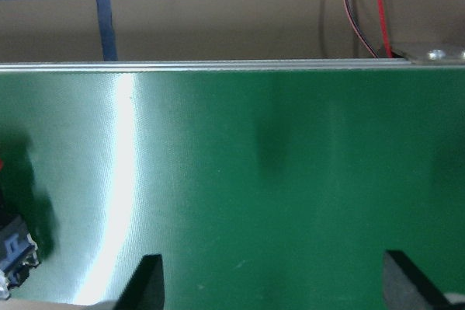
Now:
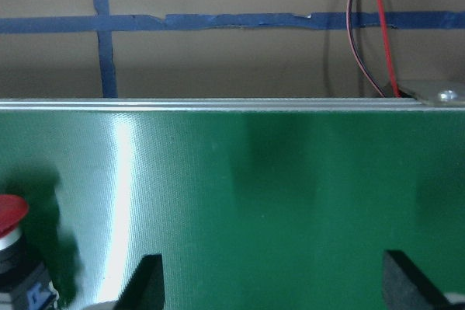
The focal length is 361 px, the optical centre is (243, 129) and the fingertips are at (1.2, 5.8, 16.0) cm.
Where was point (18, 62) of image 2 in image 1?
[18, 28]
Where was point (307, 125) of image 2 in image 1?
[302, 85]
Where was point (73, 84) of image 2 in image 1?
[73, 49]
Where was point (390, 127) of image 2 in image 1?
[384, 86]
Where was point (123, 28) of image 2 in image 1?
out of view
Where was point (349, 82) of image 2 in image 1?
[344, 46]
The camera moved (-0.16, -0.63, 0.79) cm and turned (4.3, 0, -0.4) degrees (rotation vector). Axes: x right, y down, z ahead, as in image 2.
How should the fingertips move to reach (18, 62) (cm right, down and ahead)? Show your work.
Match in image 1: (18, 28)
Lens distortion: small
Without the rotation = (18, 28) rotated by (-4.3, 0, 0.4) degrees = (23, 55)
Disparity in y = 55 − 62 = -7 px, too small to triangulate
Depth ≈ 24.4 cm
Right of the camera = (x − centre x) × depth / focal length = (18 − 243) × 24.4 / 361 = -15.2 cm
Down from the camera = (y − centre y) × depth / focal length = (62 − 129) × 24.4 / 361 = -4.5 cm
From the fingertips = (right, down, depth) − fingertips = (-15.2, -4.5, 24.4) − (1.2, 5.8, 16.0) = (-16.4, -10.3, 8.4) cm
Is that point where the fingertips would close? no
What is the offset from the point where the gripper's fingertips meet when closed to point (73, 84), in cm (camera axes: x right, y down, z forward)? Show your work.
Match in image 1: (73, 49)
Lens distortion: small
Without the rotation = (73, 49) rotated by (-4.3, 0, 0.4) degrees = (76, 76)
Disparity in y = 76 − 84 = -8 px, too small to triangulate
Depth ≈ 24.3 cm
Right of the camera = (x − centre x) × depth / focal length = (73 − 243) × 24.3 / 361 = -11.4 cm
Down from the camera = (y − centre y) × depth / focal length = (84 − 129) × 24.3 / 361 = -3.0 cm
From the fingertips = (right, down, depth) − fingertips = (-11.4, -3.0, 24.3) − (1.2, 5.8, 16.0) = (-12.6, -8.8, 8.3) cm
Is that point where the fingertips would close? no
